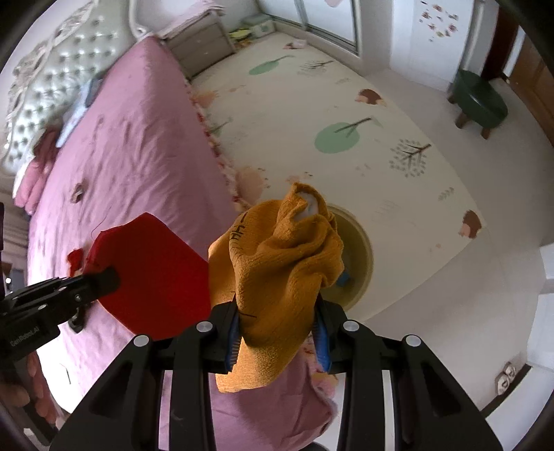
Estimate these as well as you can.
Euclidean distance the red pouch at (152, 273) to the orange cloth bag at (277, 263): 11.3cm
camera proximity the red pouch at (152, 273) vs the orange cloth bag at (277, 263): the orange cloth bag
3D dist the patterned play mat at (329, 103) to the point at (141, 342): 110.6cm
camera-nearest of the point at (141, 342) and the patterned play mat at (329, 103): the point at (141, 342)
depth reading for the point at (382, 310): 66.6cm
which nearer the point at (189, 196) or the point at (289, 331): the point at (289, 331)
the point at (383, 130) distance from lens: 78.5cm
the point at (251, 295) vs the point at (334, 145) closest: the point at (251, 295)
